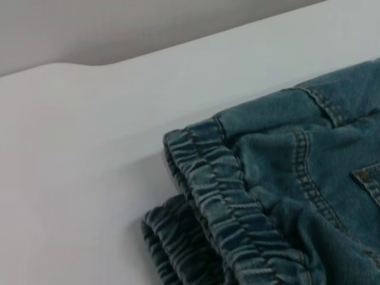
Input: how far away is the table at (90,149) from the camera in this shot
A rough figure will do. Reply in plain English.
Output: Estimated at 29cm.
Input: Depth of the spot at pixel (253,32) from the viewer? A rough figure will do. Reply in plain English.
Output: Its depth is about 38cm.
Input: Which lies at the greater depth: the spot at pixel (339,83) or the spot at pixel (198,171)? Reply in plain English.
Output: Farther: the spot at pixel (339,83)
